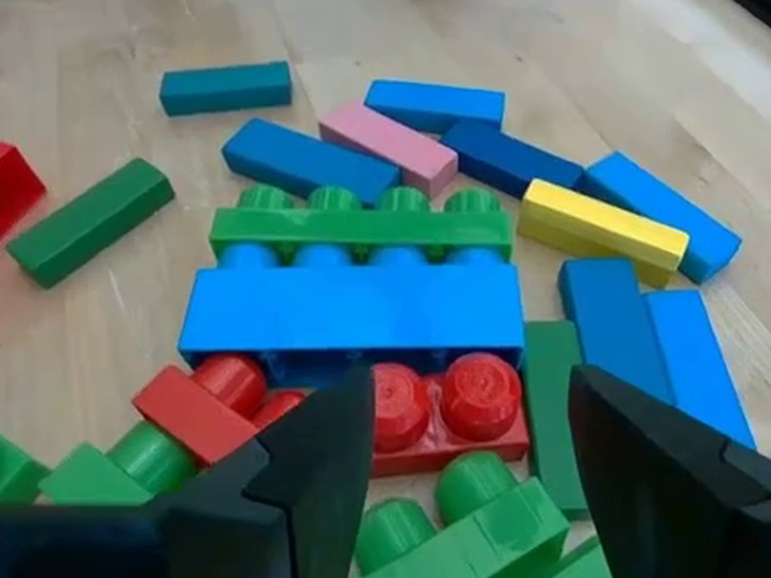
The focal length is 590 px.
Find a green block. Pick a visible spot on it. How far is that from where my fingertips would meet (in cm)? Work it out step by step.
Where the fingertips would meet: at (475, 388), depth ≈ 10.9 cm
Green block: at (92, 221), depth ≈ 26.9 cm
Forward = object depth − fingertip depth = 26.9 − 10.9 = 16.0 cm
Right of the fingertips ≈ -16.2 cm
Down from the fingertips ≈ -4.9 cm
Distance = √(forward² + right² + down²) = √(16.0² + (-16.2)² + (-4.9)²) = 23.3 cm
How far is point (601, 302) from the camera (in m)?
0.240
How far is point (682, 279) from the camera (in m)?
0.263
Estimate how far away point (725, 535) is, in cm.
6.1
